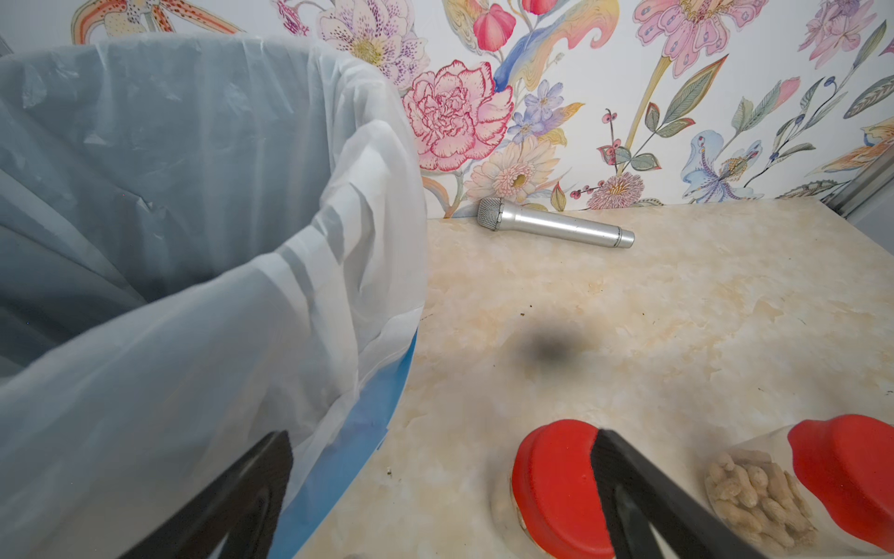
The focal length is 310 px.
Where's the jar at (x=799, y=487) relative to you, gripper frame, all three ways? A rough figure will do. Say it as you would aloud.
right by twenty-four centimetres, down by thirteen centimetres, forward by six centimetres

What do the fingertips have to move, sideways, up/down and forward/back, to reach the red lid at (x=554, y=482)? A rough figure will do. Say it as you would aloud.
right by six centimetres, down by ten centimetres, forward by five centimetres

Fingertips to the white bag at (x=212, y=204): how far? A rough figure will do. Say it as you would aloud.
twenty-six centimetres

